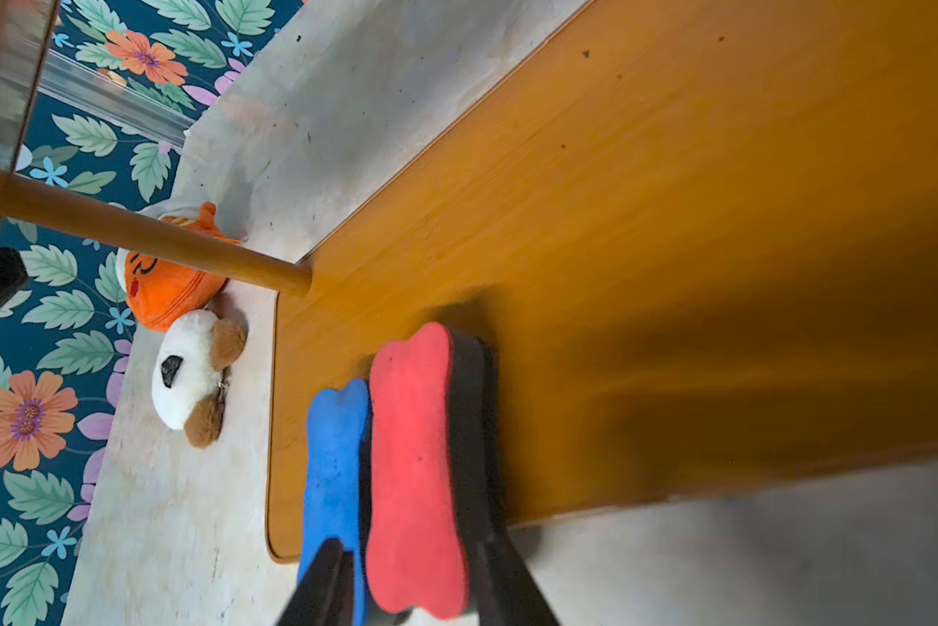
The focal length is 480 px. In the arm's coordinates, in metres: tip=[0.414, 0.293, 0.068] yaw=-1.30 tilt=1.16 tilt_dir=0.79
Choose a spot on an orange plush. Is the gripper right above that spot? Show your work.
Orange plush: pixel (168, 290)
Going straight down, the gripper lands at: (557, 558)
Offset right in the picture ≈ -0.260 m
Offset up in the picture ≈ 0.150 m
Picture right, in the arm's axes = (cos(yaw), sin(yaw)) = (cos(-1.30), sin(-1.30)) = (0.267, -0.964)
Picture up, in the arm's axes = (-sin(yaw), cos(yaw)) = (0.964, 0.267)
Move = offset right × picture right + offset up × picture up = -0.260 × (0.267, -0.964) + 0.150 × (0.964, 0.267) = (0.075, 0.291) m
Goal = tip + move = (0.414, 0.293) + (0.075, 0.291) = (0.489, 0.584) m
Length of the move = √(0.075² + 0.291²) = 0.301 m
Lined up (within 0.02 m)? 0.301 ≥ 0.02, so no
